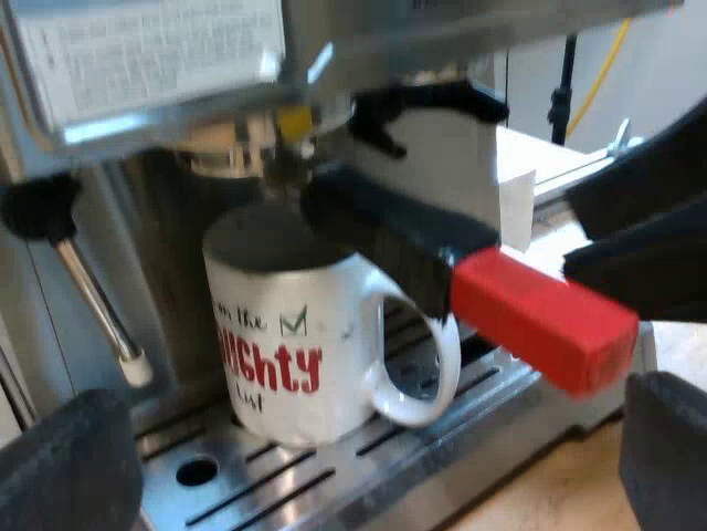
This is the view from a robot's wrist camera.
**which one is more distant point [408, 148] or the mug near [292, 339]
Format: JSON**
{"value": "point [408, 148]"}

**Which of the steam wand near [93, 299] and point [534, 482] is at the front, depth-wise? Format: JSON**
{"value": "steam wand near [93, 299]"}

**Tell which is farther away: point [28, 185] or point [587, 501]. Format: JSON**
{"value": "point [587, 501]"}

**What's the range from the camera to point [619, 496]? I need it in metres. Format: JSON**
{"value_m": 0.354}

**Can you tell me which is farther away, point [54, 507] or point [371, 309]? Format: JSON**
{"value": "point [371, 309]"}

